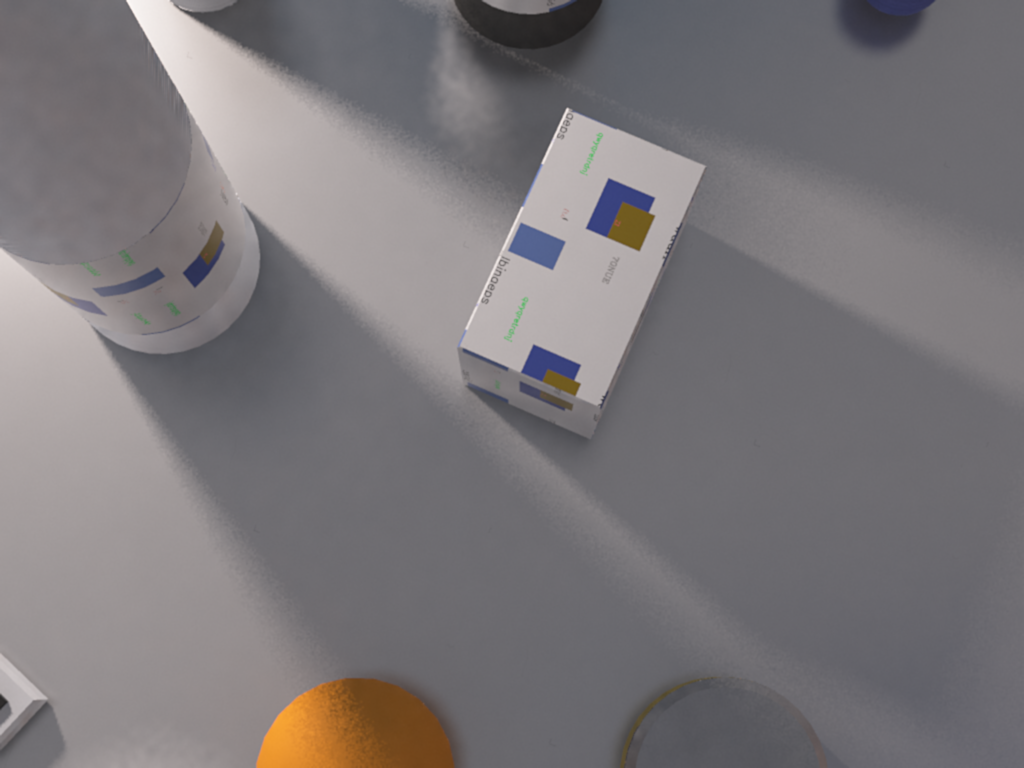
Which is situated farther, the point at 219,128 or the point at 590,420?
the point at 219,128

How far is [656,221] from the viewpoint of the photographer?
0.63m

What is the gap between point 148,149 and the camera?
511 mm

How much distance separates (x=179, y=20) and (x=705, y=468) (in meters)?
0.33

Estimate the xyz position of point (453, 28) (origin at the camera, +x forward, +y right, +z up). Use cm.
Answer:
(73.5, -2.8, 16.9)

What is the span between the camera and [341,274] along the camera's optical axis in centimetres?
71.3

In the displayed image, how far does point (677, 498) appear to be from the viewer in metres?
0.69

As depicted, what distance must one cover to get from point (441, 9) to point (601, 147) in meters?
0.14

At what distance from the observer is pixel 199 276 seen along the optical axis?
0.63m

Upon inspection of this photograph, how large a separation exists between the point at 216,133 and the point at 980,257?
360mm

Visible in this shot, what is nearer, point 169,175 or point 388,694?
point 169,175

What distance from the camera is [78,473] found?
0.69 metres

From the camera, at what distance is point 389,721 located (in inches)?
24.04

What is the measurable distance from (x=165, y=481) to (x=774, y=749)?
0.953ft

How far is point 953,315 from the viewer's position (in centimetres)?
70.9

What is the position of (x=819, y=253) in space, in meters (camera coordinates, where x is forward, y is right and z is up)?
(0.714, 0.142, 0.060)

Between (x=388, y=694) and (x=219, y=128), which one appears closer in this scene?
(x=388, y=694)

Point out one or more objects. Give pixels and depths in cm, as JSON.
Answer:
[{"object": "box", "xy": [578, 273], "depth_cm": 63.0}]
